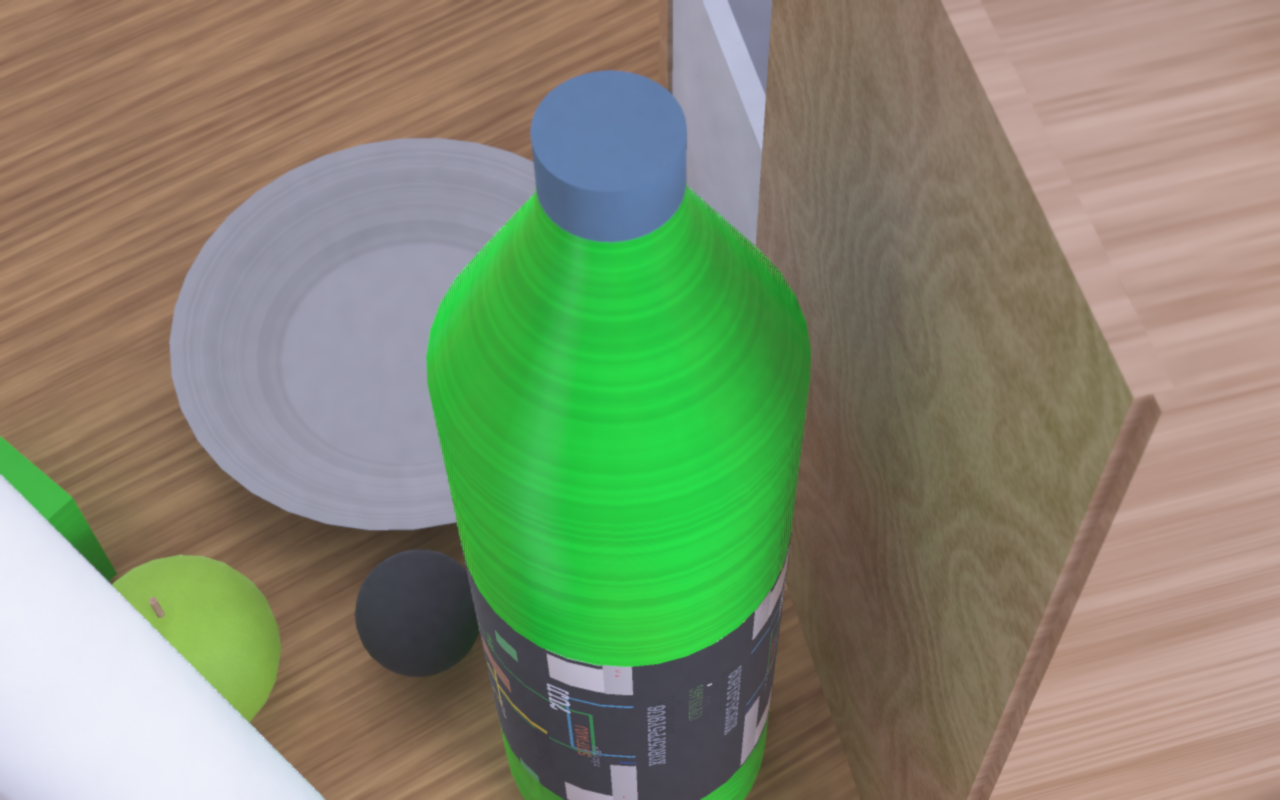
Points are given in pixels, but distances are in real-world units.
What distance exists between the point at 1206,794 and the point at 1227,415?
0.239m

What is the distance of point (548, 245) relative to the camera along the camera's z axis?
36.4cm

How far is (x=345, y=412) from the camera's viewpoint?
67.6 centimetres

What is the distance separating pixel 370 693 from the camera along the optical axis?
0.621 m

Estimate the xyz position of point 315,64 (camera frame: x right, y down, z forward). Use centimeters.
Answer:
(-13.8, -14.2, 77.1)

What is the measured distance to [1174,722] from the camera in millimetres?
442

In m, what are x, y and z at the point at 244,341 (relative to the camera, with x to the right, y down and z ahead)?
(-0.149, -0.022, 0.685)

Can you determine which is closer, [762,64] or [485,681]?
[485,681]

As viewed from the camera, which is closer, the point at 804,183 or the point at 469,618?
the point at 804,183

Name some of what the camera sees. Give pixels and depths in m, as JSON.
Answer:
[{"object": "bottle", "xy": [623, 459], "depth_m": 0.384}, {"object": "plate", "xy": [338, 326], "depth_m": 0.696}]

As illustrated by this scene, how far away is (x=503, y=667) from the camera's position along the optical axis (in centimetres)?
50.0

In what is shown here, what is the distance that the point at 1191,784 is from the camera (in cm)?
49.5

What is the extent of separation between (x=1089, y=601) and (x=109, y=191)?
1.642 ft

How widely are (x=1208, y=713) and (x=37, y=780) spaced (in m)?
0.275

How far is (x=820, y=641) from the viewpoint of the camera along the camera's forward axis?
60.4 centimetres

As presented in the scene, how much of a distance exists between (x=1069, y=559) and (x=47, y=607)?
0.186m

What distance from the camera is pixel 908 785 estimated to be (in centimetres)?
52.5

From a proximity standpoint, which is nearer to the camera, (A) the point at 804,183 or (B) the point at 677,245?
(B) the point at 677,245
